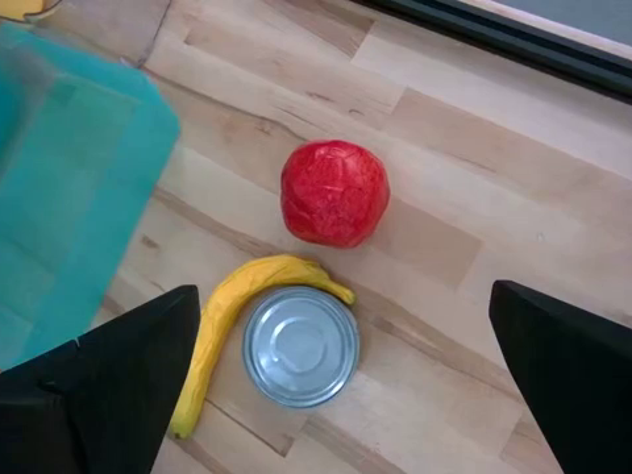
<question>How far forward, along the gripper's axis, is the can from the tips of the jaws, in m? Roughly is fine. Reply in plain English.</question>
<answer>To be level with the can, the gripper must still advance 0.17 metres.</answer>
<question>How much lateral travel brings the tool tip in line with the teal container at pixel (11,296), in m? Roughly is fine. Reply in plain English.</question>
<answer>To line the gripper up with the teal container at pixel (11,296), it needs to move 0.30 metres left.</answer>
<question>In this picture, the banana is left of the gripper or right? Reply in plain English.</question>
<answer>Relative to the end effector, the banana falls on the left.</answer>
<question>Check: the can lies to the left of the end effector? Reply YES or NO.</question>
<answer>YES</answer>
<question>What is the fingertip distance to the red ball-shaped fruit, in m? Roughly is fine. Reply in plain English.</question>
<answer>The distance from the fingertips to the red ball-shaped fruit is 0.17 metres.</answer>
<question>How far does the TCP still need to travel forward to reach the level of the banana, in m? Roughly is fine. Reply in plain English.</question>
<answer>Projected onto the approach axis, the distance from the fingertips to the banana comes to 0.20 metres.</answer>
